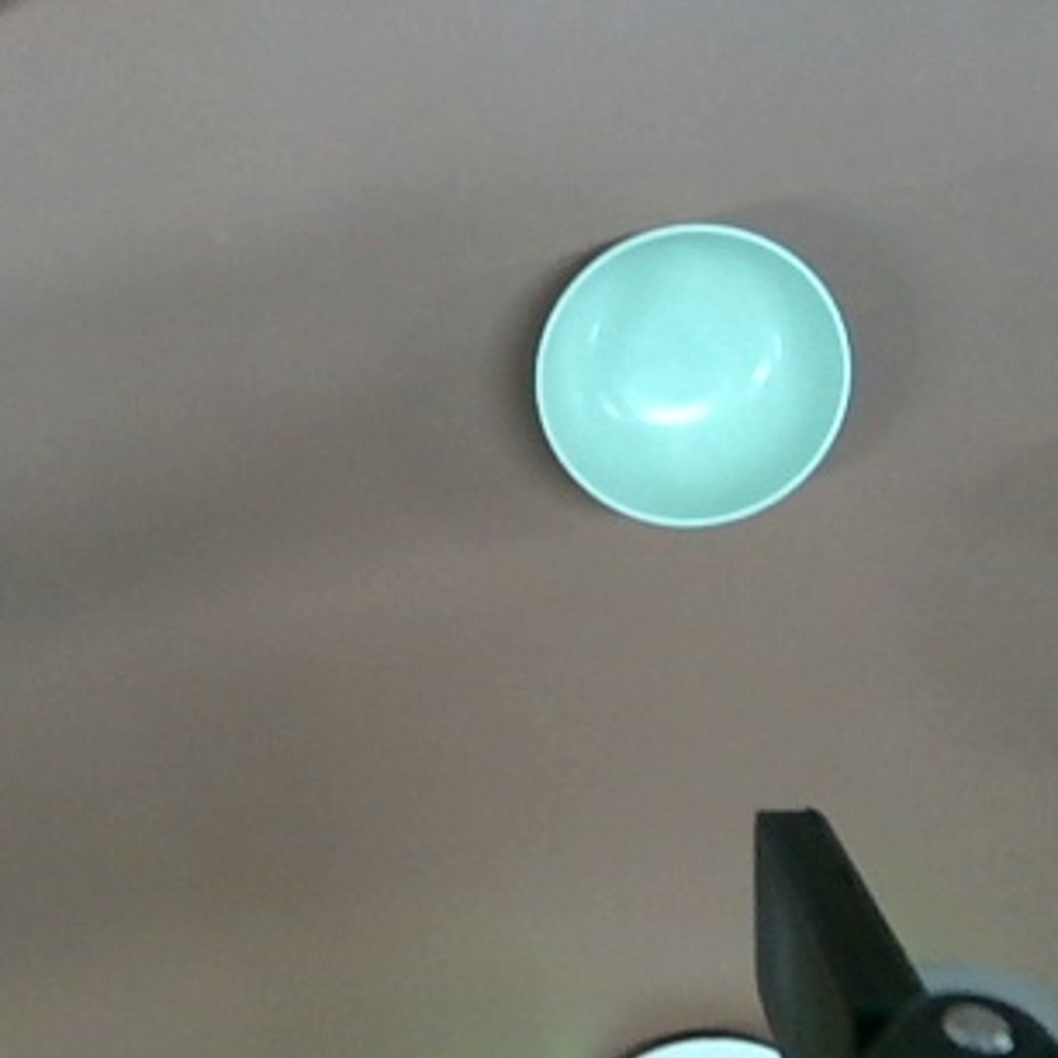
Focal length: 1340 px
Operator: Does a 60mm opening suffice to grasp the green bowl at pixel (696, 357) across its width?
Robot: no
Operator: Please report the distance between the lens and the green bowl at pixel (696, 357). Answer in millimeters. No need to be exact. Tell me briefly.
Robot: The green bowl at pixel (696, 357) sits 629mm from the camera.
